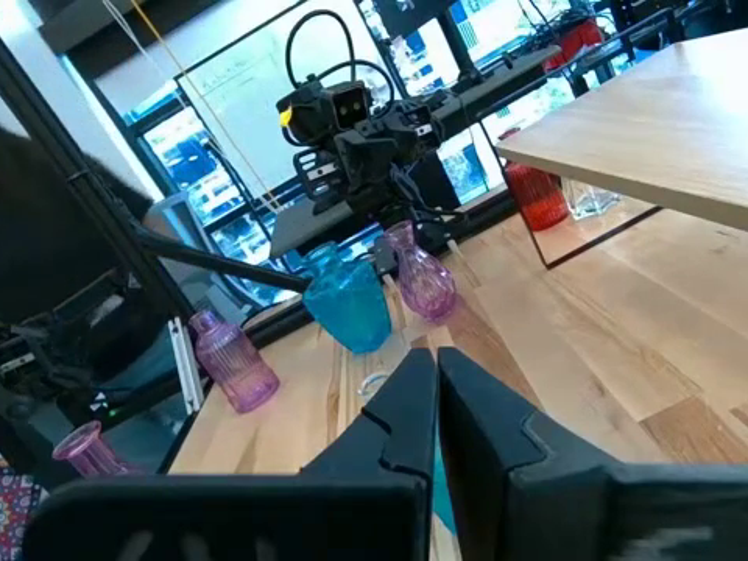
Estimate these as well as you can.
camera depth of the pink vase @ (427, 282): 56.7 centimetres
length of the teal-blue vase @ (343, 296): 13.2 centimetres
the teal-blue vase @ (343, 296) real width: 8.4 centimetres
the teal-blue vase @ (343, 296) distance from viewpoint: 55.8 centimetres
